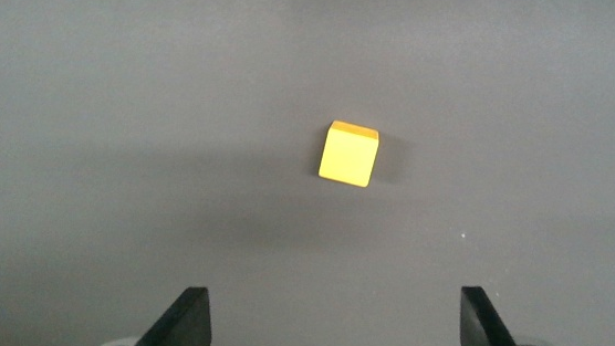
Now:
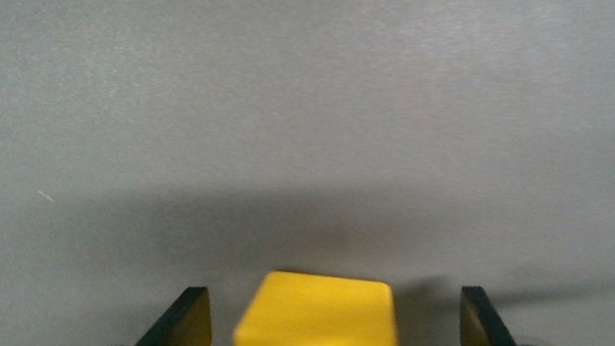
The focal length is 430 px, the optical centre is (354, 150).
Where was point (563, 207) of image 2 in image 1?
[441, 115]
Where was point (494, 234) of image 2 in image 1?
[414, 121]
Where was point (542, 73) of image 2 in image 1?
[440, 64]
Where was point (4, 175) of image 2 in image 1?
[237, 74]
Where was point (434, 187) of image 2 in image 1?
[395, 101]
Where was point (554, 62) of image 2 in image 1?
[445, 61]
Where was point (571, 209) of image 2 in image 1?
[443, 116]
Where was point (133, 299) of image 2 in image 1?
[278, 127]
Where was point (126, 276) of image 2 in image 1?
[277, 118]
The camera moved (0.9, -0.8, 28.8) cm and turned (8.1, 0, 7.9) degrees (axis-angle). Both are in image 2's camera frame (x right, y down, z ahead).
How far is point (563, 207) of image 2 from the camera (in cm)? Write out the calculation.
In image 1: (441, 115)
Lens distortion: small
With the camera's turn undone = (441, 115) rotated by (-8.1, 0, -7.9) degrees = (439, 164)
Disparity in x = 439 - 563 = -124 px
Pixels from centre = 439 - 354 = 85 px
Depth = (focal length · move right - pixels from centre · move ahead) / disparity = (430 · 0.9 - 85 · 28.8) / (-124) = (387 - 2448) / (-124) = -2061 / (-124) = 16.6 cm
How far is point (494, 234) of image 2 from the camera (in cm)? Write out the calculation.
In image 1: (414, 121)
Lens distortion: small
With the camera's turn undone = (414, 121) rotated by (-8.1, 0, -7.9) degrees = (414, 174)
Disparity in x = 414 - 494 = -80 px
Pixels from centre = 414 - 354 = 60 px
Depth = (focal length · move right - pixels from centre · move ahead) / disparity = (430 · 0.9 - 60 · 28.8) / (-80) = (387 - 1728) / (-80) = -1341 / (-80) = 16.8 cm
